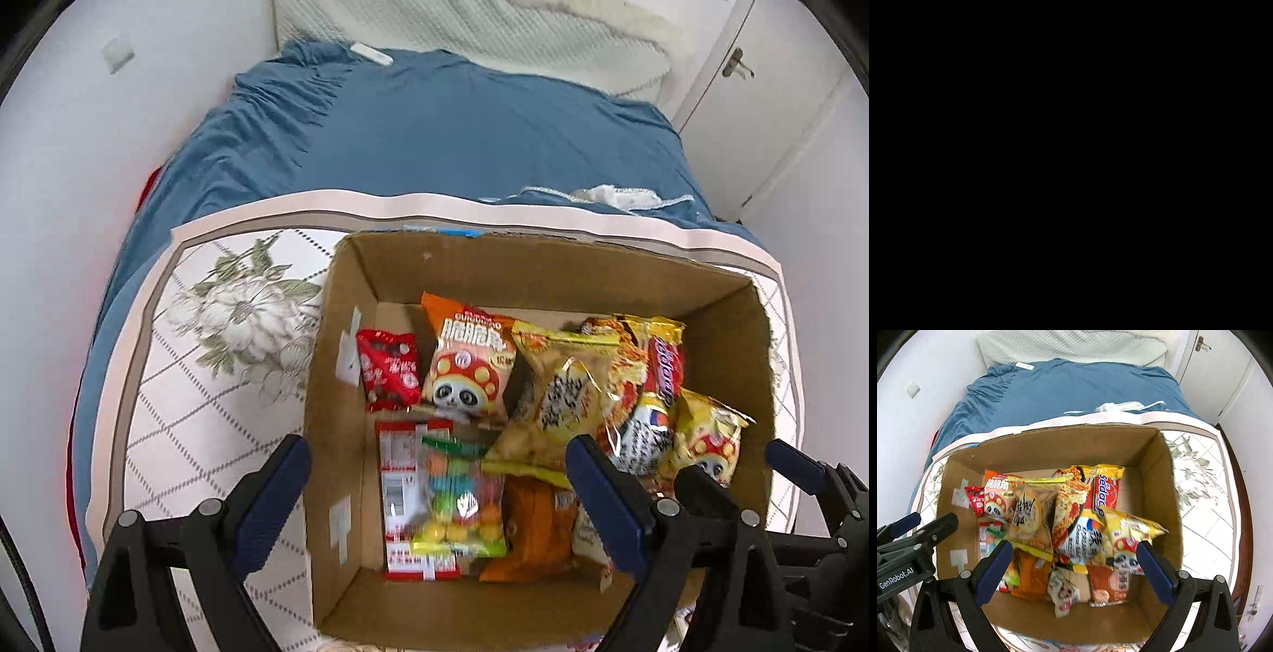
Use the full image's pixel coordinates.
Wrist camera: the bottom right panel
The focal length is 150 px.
In camera coordinates, the snack-filled cardboard box at (1050, 448) has a depth of two hundred thirty-nine millimetres.
From the snack-filled cardboard box at (1050, 448) to the yellow noodle pack at (1075, 508) it is one hundred seven millimetres.
Relative to the camera, the yellow noodle pack at (1075, 508) sits at a depth of two hundred fifty-five millimetres.
The actual distance between point (1083, 477) and point (1065, 612) is close to two hundred forty-six millimetres.
The camera's distance to point (1006, 507) comes out to two hundred seventy-one millimetres.
Relative to the camera, point (999, 477) sits at a depth of two hundred seventy-nine millimetres.
By my estimate, point (1046, 514) is two hundred fifty-four millimetres from the camera.
